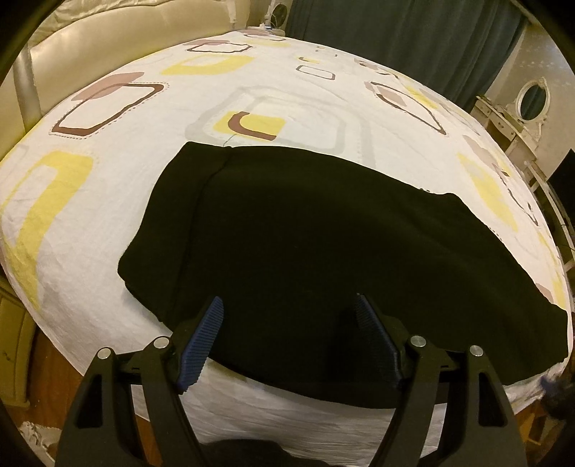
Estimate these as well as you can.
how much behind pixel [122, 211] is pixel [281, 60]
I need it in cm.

34.9

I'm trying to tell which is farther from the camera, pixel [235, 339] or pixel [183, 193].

pixel [183, 193]

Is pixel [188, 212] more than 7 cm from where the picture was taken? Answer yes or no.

Yes.

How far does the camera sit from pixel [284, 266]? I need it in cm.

13.7

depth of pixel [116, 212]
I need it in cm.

15.3

